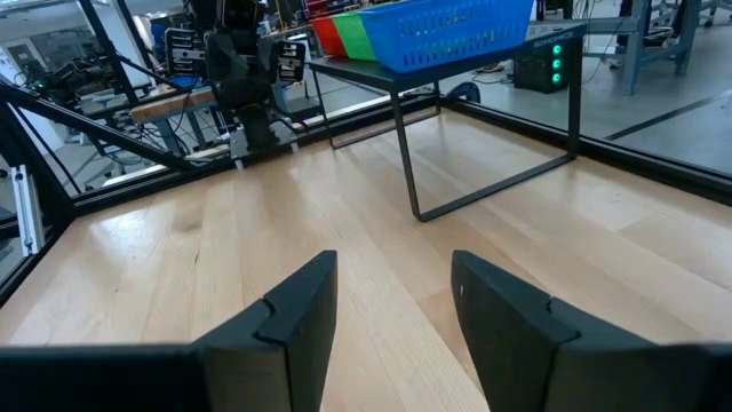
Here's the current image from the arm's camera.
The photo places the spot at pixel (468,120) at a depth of 65 cm.
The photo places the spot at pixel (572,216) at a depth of 36 cm.
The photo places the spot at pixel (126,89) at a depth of 181 cm.
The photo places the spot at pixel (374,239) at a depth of 40 cm.
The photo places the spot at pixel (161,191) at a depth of 67 cm.
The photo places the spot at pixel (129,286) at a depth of 41 cm.
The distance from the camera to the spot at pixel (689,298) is 26 cm.
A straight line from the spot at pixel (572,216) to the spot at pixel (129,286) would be 48 cm long.
